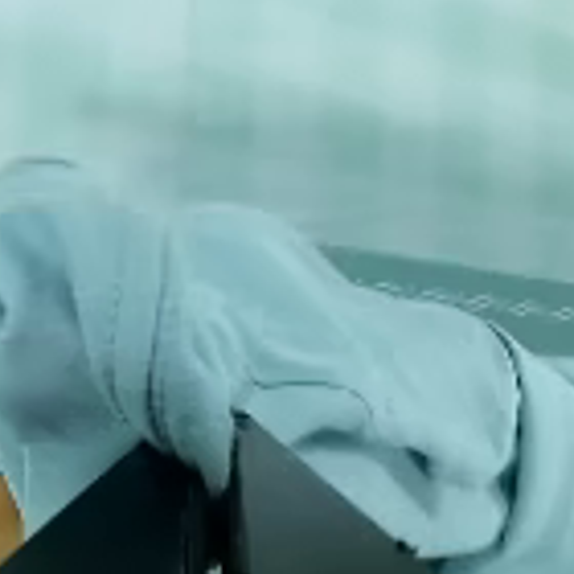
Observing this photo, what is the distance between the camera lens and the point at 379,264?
0.508 metres

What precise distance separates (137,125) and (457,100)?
201 millimetres

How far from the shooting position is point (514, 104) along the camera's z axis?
1.900ft

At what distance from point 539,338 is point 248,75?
22.6 cm

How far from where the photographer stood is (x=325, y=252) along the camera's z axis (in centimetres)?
49.0

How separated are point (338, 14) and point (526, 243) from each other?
0.557 ft

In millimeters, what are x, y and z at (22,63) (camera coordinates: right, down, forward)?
(-113, -96, 416)

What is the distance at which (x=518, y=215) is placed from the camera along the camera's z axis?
0.570m

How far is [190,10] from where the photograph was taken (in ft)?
1.535

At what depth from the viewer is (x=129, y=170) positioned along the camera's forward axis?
435mm

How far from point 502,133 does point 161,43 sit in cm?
21.5

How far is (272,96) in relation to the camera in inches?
19.13

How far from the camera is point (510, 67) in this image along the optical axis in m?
0.581

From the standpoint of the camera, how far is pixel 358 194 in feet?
1.664

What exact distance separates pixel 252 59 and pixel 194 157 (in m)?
0.064

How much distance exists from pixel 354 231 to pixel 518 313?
120mm

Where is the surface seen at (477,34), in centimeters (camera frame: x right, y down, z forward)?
(10.9, -14.4, 57.1)

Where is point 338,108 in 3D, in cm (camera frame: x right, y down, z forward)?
(2.6, -9.1, 50.8)
